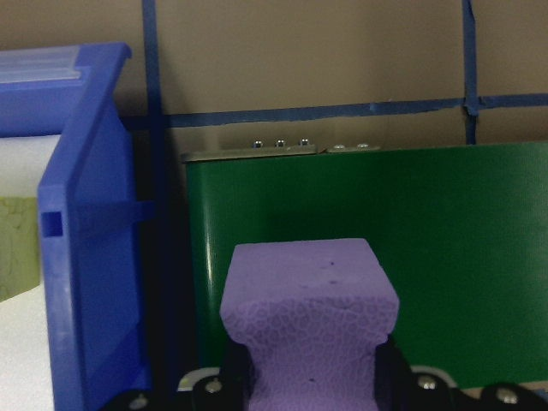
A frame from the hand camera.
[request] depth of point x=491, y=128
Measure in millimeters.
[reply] 300mm from the camera.
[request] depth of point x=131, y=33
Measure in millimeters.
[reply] 290mm from the camera.
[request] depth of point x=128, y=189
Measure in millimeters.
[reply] 274mm from the camera.
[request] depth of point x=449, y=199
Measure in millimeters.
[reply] 230mm from the camera.
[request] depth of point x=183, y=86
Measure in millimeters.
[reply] 293mm from the camera.
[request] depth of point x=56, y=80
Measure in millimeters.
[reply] 223mm from the camera.
